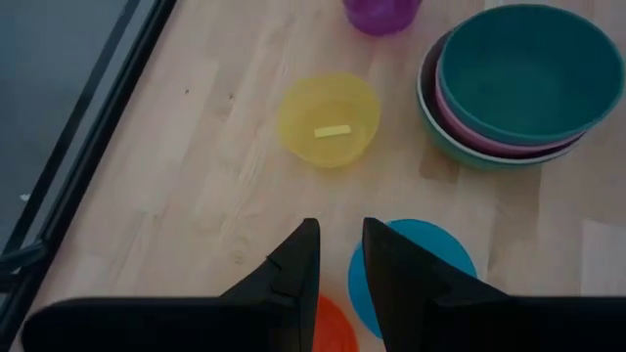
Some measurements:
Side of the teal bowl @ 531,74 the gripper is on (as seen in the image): left
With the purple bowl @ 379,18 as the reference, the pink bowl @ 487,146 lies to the right in the picture.
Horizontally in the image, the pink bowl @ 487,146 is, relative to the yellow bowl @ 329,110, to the right.
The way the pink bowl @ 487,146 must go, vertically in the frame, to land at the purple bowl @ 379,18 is up.
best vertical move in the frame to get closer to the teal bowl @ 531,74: up
